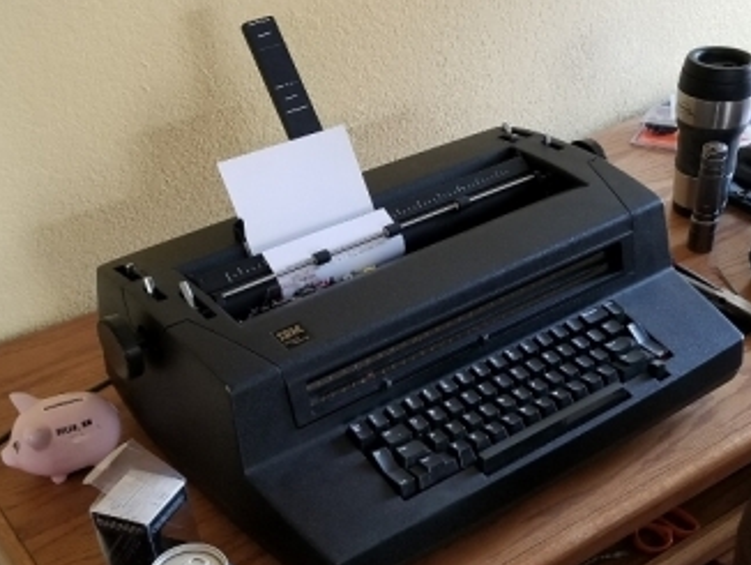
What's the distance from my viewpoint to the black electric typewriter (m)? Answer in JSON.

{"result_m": 1.22}

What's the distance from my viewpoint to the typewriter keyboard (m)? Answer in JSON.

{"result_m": 1.21}

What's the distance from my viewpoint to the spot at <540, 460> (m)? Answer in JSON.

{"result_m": 1.19}

